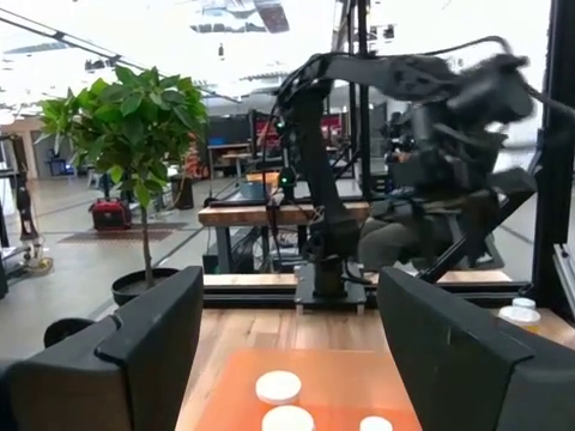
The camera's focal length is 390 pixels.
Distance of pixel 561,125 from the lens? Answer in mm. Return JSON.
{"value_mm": 627}
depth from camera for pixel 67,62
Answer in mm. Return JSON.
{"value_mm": 4681}
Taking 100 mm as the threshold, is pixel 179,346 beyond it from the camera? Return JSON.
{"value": false}
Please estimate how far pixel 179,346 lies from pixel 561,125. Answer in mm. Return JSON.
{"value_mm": 725}
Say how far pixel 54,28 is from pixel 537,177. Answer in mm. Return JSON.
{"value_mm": 5458}
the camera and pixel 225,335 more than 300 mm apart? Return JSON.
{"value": true}
